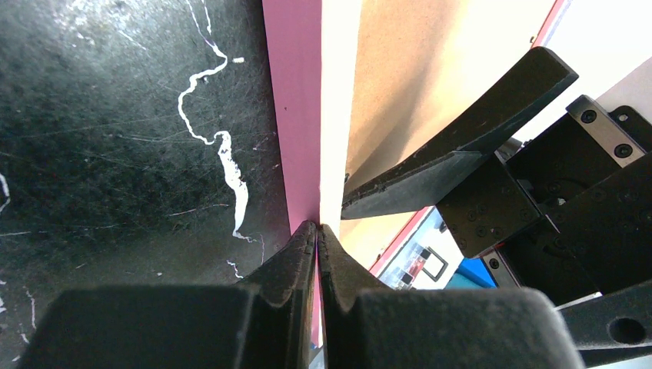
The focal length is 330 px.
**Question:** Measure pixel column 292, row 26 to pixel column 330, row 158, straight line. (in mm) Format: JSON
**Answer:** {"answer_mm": 45}

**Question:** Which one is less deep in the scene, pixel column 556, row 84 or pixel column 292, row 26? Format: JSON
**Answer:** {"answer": "pixel column 292, row 26"}

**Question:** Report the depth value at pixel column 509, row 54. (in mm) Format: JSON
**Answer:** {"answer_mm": 281}

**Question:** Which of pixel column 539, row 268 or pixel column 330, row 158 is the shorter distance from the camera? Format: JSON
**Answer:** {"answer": "pixel column 330, row 158"}

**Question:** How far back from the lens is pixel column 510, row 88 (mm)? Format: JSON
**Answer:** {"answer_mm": 150}

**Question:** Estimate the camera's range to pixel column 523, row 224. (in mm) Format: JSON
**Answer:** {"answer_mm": 162}

